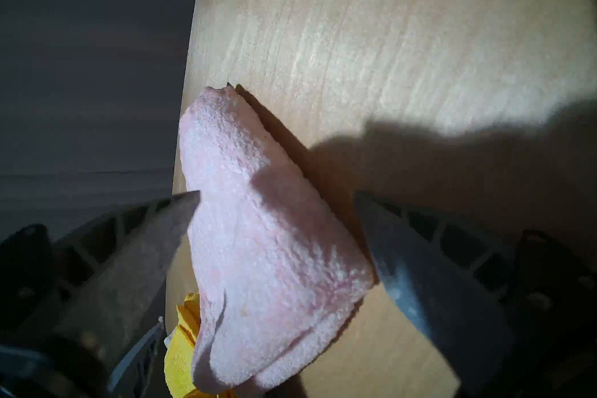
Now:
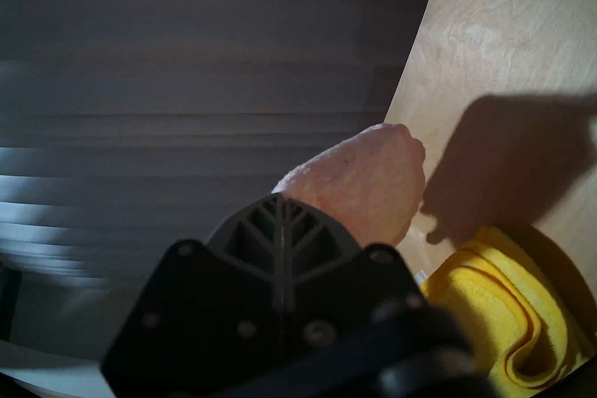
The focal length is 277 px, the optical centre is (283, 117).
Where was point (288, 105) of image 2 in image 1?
[135, 161]
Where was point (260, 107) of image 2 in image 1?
[105, 165]
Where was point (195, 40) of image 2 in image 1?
[32, 100]
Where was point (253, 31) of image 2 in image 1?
[91, 91]
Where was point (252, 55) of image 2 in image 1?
[92, 114]
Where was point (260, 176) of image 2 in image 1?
hidden
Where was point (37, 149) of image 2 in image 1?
out of view
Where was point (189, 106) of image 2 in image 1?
[30, 165]
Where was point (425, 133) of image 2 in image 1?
hidden
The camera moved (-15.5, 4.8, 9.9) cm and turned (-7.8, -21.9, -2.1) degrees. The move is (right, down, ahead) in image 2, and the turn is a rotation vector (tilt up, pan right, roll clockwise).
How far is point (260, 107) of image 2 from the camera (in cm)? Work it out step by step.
In image 1: (105, 165)
Lens distortion: too large to triangulate
Estimated depth ~ 103.2 cm
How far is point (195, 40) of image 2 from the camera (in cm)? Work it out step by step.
In image 1: (32, 100)
Lens distortion: too large to triangulate
Estimated depth ~ 83.9 cm
